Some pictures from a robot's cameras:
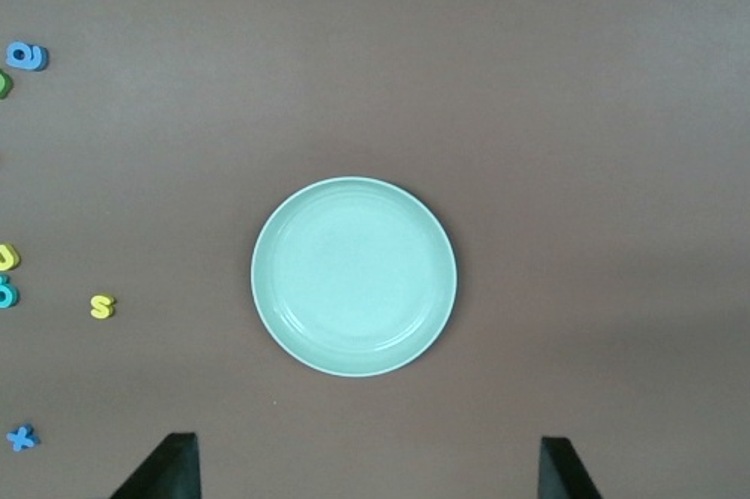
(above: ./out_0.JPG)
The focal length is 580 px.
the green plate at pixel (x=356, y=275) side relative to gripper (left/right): Left
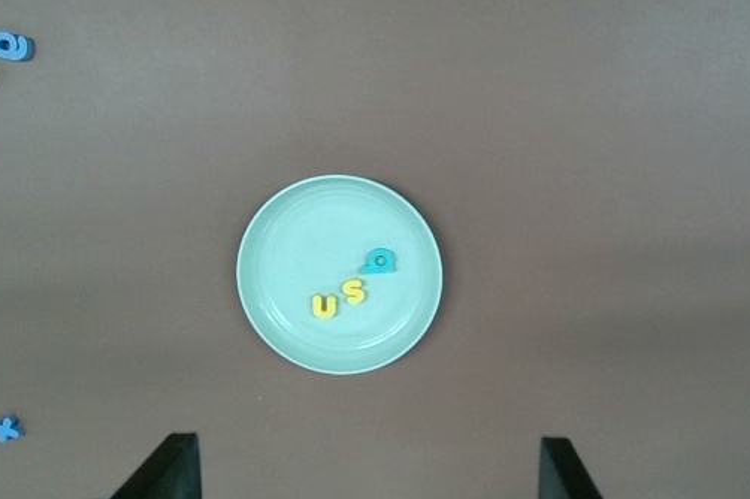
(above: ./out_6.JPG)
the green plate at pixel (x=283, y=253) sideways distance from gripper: 114 mm left
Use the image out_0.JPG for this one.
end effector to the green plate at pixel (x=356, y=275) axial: 415 mm
